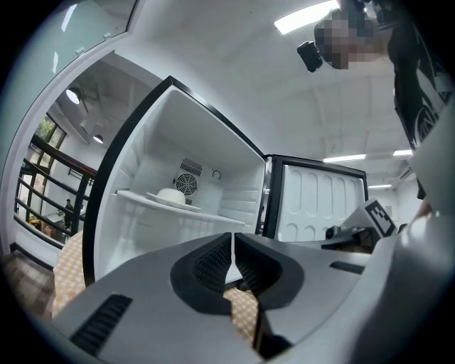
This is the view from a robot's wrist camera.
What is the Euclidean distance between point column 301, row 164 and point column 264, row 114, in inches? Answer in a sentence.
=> The estimated distance from point column 264, row 114 to point column 301, row 164 is 107.9 inches.
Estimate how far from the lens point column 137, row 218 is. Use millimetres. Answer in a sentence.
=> In camera coordinates, point column 137, row 218 has a depth of 268 millimetres.
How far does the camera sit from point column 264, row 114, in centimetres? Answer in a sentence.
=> The range from the camera to point column 264, row 114 is 241.6 centimetres.
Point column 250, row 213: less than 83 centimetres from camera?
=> yes
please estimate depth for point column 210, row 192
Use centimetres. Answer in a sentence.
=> The z-distance from the camera to point column 210, row 192 is 45.7 centimetres.
